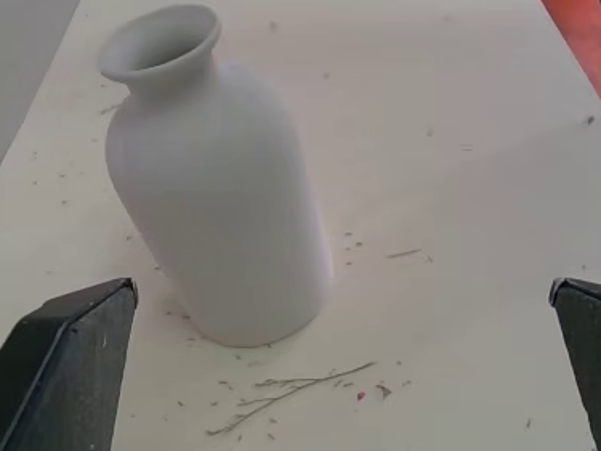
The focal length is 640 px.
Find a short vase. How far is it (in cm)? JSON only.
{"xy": [220, 195], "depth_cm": 22.6}
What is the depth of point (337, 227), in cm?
32.8
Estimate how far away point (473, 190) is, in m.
0.323
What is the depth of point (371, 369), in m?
0.267
